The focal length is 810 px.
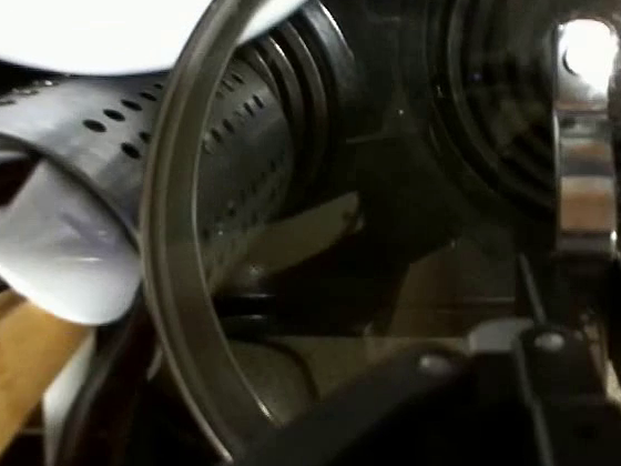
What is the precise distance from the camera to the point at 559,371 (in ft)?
0.381

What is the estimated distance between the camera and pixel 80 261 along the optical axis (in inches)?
9.99

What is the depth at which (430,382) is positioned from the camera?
4.52 inches

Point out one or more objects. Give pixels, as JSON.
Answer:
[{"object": "lid", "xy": [428, 95]}]

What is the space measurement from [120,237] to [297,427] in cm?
17.7

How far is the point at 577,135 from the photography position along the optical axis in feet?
0.534

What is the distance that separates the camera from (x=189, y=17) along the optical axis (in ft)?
1.086

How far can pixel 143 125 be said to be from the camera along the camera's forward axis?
31.9 cm

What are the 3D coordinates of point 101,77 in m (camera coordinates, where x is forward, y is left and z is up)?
(0.345, 0.083, 0.063)

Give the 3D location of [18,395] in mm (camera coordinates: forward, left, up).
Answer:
(223, 74, -42)

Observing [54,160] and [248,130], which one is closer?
[54,160]

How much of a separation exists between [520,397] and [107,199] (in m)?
0.193

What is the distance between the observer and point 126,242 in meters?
0.273

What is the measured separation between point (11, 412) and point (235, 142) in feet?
0.582

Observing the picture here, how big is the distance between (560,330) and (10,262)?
0.160 meters

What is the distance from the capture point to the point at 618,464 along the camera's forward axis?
8.8 cm
